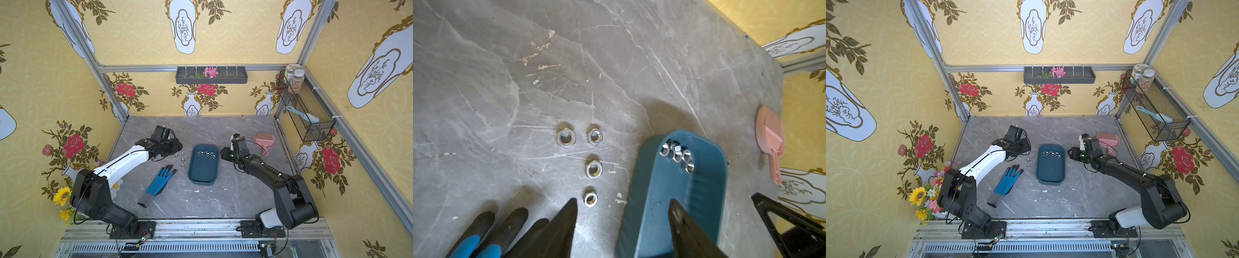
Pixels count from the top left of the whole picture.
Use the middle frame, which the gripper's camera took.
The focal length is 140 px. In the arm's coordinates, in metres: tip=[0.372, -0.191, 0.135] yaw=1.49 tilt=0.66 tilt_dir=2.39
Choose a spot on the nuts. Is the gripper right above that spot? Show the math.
Nuts: pixel (588, 170)
Spot straight below the gripper: (582, 164)
Error right in the image ≈ 0.007 m
Error up in the image ≈ -0.006 m
Image right, in the arm's axes = (cos(yaw), sin(yaw)) = (cos(1.49), sin(1.49)) = (0.081, 0.997)
Image up, in the arm's axes = (-sin(yaw), cos(yaw)) = (-0.997, 0.081)
Move = error right × image right + error up × image up = 0.007 × (0.081, 0.997) + (-0.006) × (-0.997, 0.081) = (0.007, 0.006) m
Goal = tip + move = (0.372, -0.191) + (0.007, 0.006) = (0.379, -0.185) m
Length of the move = √(0.007² + 0.006²) = 0.009 m
Lined up (within 0.02 m)? 0.009 < 0.02, so yes
